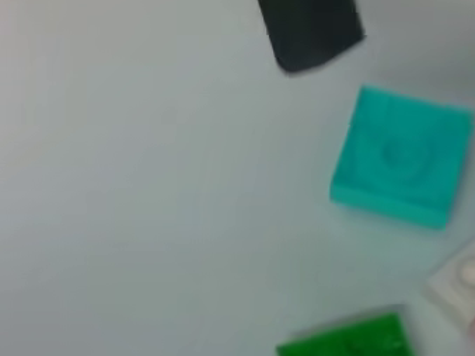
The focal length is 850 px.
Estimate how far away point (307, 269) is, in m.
0.23
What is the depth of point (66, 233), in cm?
23.2
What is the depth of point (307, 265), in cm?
22.7
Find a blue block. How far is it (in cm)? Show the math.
Location: (404, 152)
Endpoints: (386, 215), (417, 101)
Apparent size = √((417 - 386)² + (215 - 101)²) = 118 px
True size ≈ 3.3 cm
Depth = focal length · true size / apparent size = 850 · 3.3 / 118 = 23.8 cm
